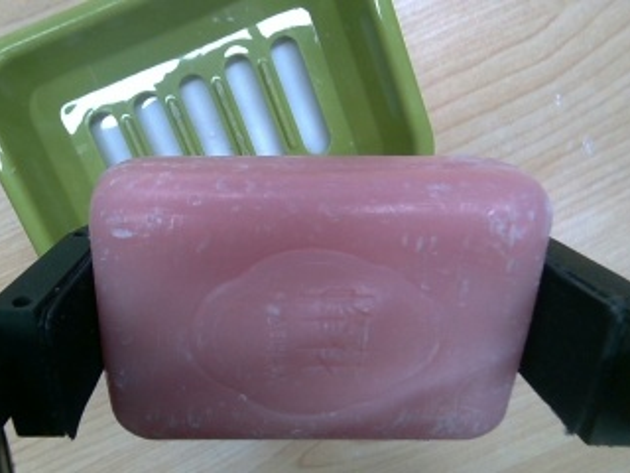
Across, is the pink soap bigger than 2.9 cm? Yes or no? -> Yes.
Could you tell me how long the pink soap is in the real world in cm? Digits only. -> 7.4
